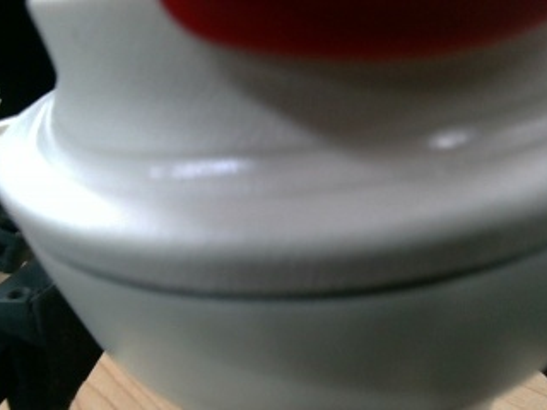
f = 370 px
Q: Compare the depth of pixel <70, 352> and pixel <4, 263>; which is closer to the camera?
A: pixel <70, 352>
B: pixel <4, 263>
A: A
Q: Now find how far pixel <19, 315> is from pixel <33, 369>. (Unit: centimetres) A rough figure will do.
A: 1 cm
Q: From the camera, how far is pixel <33, 369>?
A: 11 cm
B: 6 cm
A: B
